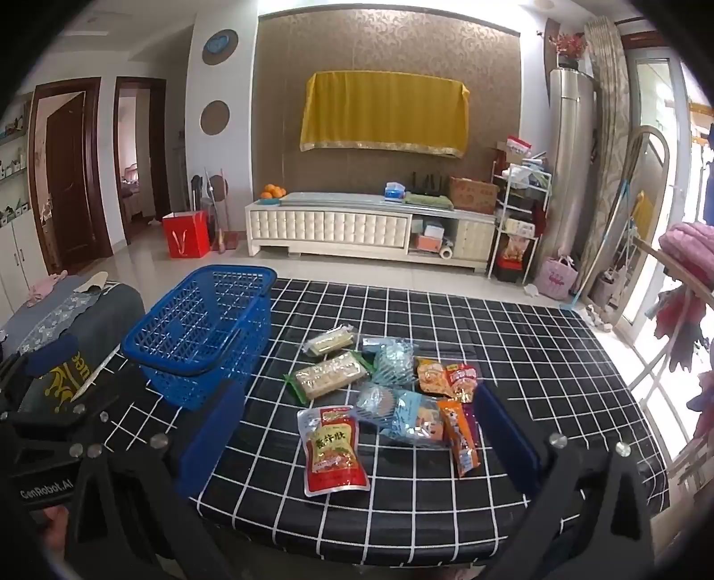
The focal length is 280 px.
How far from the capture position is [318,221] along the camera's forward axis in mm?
1745

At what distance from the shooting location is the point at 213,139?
1.732 meters

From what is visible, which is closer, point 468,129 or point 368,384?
point 368,384

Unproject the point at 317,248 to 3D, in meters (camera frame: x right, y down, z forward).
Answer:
(-0.275, -0.372, 1.845)

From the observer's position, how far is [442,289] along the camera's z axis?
5.250ft

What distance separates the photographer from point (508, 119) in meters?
1.465

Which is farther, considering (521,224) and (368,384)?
(521,224)

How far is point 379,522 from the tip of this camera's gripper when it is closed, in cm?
23.6

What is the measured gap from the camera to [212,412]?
0.084 m

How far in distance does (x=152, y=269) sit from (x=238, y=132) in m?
1.287

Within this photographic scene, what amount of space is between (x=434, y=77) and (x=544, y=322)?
1.766 meters

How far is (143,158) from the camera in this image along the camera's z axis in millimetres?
2472

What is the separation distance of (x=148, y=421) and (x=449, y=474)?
17.67 inches

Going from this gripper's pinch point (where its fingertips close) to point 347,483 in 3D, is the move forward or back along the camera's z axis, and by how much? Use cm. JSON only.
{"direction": "forward", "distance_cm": 12.8}

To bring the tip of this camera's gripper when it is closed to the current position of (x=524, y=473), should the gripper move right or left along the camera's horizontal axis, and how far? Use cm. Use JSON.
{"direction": "right", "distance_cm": 5.3}

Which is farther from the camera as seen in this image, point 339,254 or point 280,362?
point 339,254

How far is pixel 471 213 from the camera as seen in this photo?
1640 millimetres

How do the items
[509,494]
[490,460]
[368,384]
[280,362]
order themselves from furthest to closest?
[280,362], [368,384], [490,460], [509,494]

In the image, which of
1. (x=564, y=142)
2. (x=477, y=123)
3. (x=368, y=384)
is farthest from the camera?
(x=477, y=123)

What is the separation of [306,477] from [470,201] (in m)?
1.809

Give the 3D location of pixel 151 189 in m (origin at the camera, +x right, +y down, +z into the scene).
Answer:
(-2.854, -1.565, 2.722)

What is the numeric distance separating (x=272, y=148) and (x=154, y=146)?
2.228m

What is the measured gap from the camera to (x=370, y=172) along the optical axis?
1.854 meters

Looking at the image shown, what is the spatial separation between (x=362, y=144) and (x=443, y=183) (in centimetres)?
65.4

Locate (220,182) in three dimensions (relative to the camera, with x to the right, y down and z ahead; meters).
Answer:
(-1.143, -1.004, 1.911)

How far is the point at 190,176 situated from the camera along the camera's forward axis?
6.236ft

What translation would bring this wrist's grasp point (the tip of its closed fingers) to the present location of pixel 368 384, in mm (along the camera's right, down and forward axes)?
(15, 87, 272)
